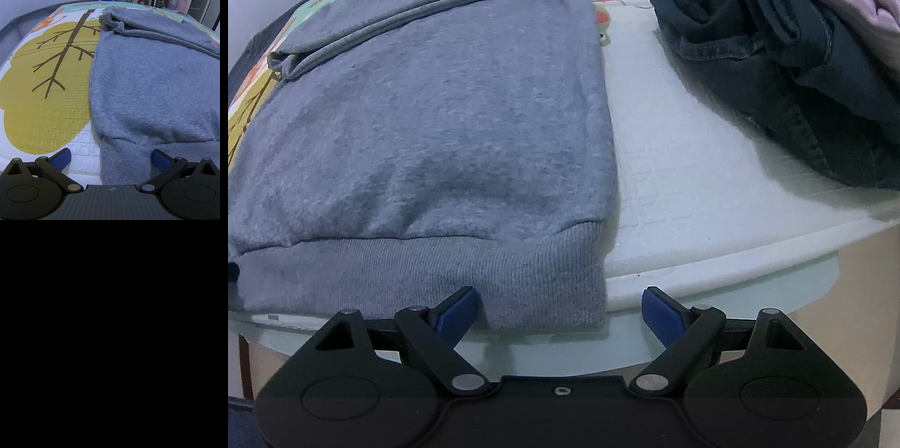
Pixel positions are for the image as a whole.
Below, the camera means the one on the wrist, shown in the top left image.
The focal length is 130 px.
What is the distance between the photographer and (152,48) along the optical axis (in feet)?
0.854

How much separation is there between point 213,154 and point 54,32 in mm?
495

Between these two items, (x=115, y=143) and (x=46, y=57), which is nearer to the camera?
(x=115, y=143)

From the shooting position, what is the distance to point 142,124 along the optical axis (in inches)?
5.83

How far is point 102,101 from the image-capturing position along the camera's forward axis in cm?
16.0

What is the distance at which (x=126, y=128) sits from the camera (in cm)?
15.4

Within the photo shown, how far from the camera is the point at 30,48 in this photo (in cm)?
28.5

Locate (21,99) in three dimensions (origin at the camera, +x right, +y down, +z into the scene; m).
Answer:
(-0.165, -0.023, 0.193)

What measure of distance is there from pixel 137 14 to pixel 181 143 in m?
0.418

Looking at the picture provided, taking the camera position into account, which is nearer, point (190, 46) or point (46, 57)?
point (46, 57)

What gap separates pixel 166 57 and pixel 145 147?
21.5cm

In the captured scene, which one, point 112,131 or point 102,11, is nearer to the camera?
point 112,131

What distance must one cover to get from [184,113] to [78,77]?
0.601 feet

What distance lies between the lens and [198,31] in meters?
0.362

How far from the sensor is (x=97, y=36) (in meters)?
0.291

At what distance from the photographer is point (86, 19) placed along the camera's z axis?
0.365 metres

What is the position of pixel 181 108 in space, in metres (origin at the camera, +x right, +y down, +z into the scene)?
(0.107, -0.003, 0.169)
